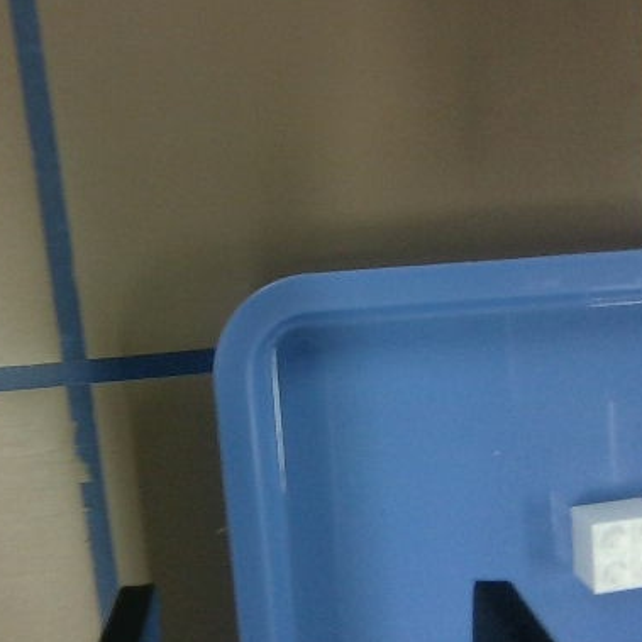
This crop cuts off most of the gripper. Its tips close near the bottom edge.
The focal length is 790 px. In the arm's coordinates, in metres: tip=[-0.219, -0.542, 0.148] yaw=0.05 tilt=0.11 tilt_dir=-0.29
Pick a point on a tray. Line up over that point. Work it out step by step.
Tray: at (422, 417)
Spot straight below the gripper: (249, 439)
Error right in the picture ≈ 0.075 m
Error up in the picture ≈ -0.002 m
Picture right, in the arm's axes = (cos(yaw), sin(yaw)) = (cos(0.05), sin(0.05)) = (0.999, 0.050)
Picture up, in the arm's axes = (-sin(yaw), cos(yaw)) = (-0.050, 0.999)
Move = error right * picture right + error up * picture up = 0.075 * (0.999, 0.050) + (-0.002) * (-0.050, 0.999) = (0.075, 0.002) m
New position = tip + move = (-0.219, -0.542) + (0.075, 0.002) = (-0.144, -0.540) m
Distance to move = sqrt(0.075^2 + 0.002^2) = 0.075 m
Lined up to begin with (within 0.02 m)? 0.075 >= 0.02, so no
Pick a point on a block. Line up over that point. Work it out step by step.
Block: at (617, 536)
Spot straight below the gripper: (249, 439)
Error right in the picture ≈ 0.152 m
Error up in the picture ≈ -0.050 m
Picture right, in the arm's axes = (cos(yaw), sin(yaw)) = (cos(0.05), sin(0.05)) = (0.999, 0.050)
Picture up, in the arm's axes = (-sin(yaw), cos(yaw)) = (-0.050, 0.999)
Move = error right * picture right + error up * picture up = 0.152 * (0.999, 0.050) + (-0.050) * (-0.050, 0.999) = (0.154, -0.042) m
New position = tip + move = (-0.219, -0.542) + (0.154, -0.042) = (-0.065, -0.584) m
Distance to move = sqrt(0.154^2 + (-0.042)^2) = 0.160 m
Lined up to begin with (within 0.02 m)? 0.160 >= 0.02, so no
